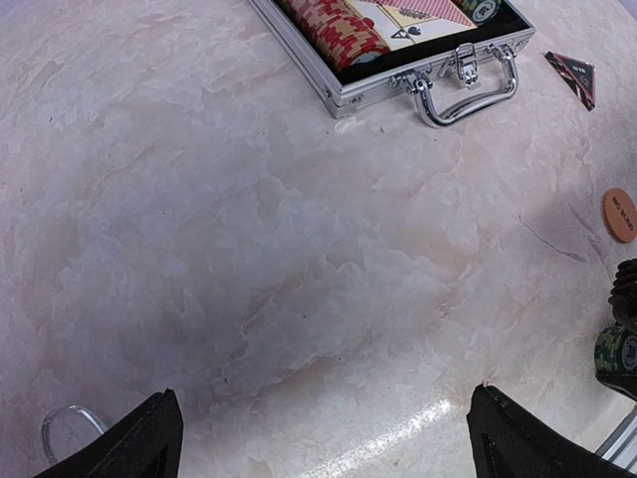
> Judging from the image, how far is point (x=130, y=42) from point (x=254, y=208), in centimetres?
~19.8 centimetres
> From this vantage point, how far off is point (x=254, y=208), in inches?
~8.3 inches
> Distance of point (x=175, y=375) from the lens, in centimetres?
~18.5 centimetres
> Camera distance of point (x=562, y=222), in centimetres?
~22.1 centimetres
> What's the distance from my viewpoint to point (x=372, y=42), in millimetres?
~193 millimetres
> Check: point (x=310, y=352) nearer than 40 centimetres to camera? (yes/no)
Yes
